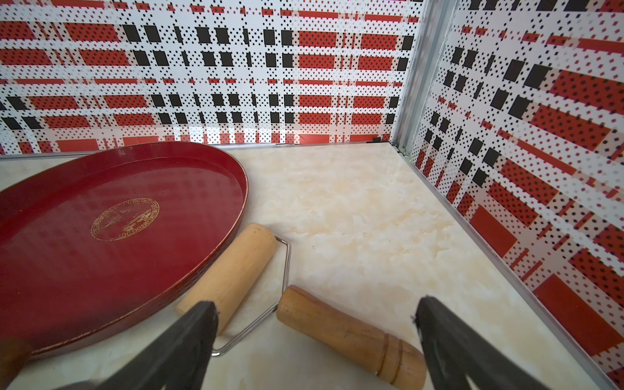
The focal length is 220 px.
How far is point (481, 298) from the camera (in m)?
0.22
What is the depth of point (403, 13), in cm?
38.7
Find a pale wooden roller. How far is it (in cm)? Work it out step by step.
Location: (226, 282)
Endpoints: (213, 264), (249, 288)
Size in the image = sqrt((249 - 213)^2 + (288 - 264)^2) = 43 px
Physical size: about 3.9 cm
Depth = focal length * physical size / size in the image = 220 * 3.9 / 43 = 20.0 cm
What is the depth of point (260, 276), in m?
0.23
